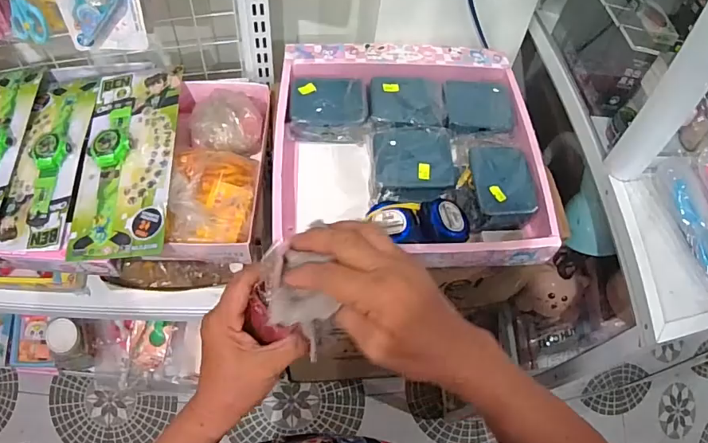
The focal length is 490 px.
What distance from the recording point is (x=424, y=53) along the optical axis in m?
0.650

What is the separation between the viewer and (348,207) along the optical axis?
1.929 feet

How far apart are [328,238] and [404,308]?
76 mm

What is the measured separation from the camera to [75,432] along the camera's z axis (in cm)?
110.7

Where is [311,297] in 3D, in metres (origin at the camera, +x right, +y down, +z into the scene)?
(-0.028, 0.052, 0.334)

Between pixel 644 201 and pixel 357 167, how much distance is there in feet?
1.194

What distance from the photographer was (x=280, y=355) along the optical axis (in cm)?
34.7

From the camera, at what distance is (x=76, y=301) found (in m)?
0.827

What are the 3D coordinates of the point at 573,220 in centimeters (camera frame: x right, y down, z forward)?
(30.6, 0.1, 62.8)

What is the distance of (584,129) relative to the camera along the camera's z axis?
561 mm

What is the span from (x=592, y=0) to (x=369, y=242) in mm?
506

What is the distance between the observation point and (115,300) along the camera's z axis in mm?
848

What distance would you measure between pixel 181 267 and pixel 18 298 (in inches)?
13.75

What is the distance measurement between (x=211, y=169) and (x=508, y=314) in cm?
58.2

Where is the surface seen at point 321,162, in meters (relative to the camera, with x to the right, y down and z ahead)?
(-0.041, -0.075, 0.614)

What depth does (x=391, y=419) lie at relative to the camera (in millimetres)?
1270

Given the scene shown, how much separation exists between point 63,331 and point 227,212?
72.8 centimetres

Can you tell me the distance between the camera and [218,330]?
1.142ft
